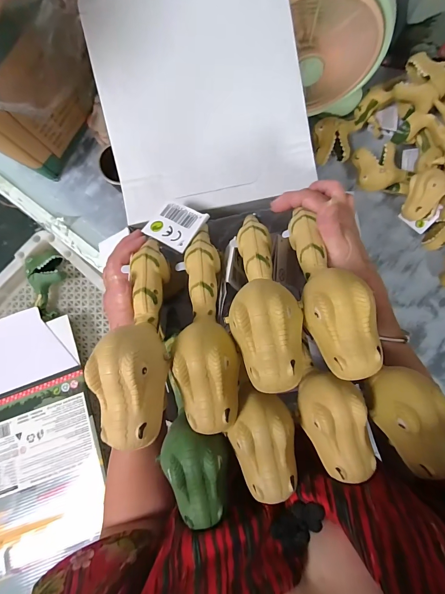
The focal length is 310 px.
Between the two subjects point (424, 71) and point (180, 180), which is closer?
point (180, 180)

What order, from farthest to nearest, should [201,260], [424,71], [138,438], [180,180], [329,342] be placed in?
[424,71] → [180,180] → [201,260] → [329,342] → [138,438]

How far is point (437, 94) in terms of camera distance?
1.513 ft

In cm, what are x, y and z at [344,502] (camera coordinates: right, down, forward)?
(7.8, 13.0, 19.3)

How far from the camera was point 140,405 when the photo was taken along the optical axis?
0.185 metres

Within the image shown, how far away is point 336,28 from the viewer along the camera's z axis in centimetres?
40.2

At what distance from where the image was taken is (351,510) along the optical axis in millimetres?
189

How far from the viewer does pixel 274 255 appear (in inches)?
12.15

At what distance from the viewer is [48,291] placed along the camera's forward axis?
2.026ft

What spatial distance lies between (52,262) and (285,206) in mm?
464

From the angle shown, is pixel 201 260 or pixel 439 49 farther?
pixel 439 49

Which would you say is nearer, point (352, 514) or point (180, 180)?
point (352, 514)

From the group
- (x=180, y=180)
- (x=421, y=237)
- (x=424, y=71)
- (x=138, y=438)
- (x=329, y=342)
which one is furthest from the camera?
(x=421, y=237)

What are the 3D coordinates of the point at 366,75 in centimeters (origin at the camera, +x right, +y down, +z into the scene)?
(20.7, -31.6, 45.0)

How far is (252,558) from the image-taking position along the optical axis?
7.51 inches

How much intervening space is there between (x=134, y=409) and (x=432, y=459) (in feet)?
0.628

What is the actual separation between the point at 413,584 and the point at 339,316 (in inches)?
5.79

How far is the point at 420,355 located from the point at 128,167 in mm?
534

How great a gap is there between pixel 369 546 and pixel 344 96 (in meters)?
0.562

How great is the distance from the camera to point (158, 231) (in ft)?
0.990

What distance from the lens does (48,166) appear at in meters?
0.524

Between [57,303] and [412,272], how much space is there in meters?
0.659

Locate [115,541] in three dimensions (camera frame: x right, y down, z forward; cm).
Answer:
(-9.1, 20.9, 26.5)
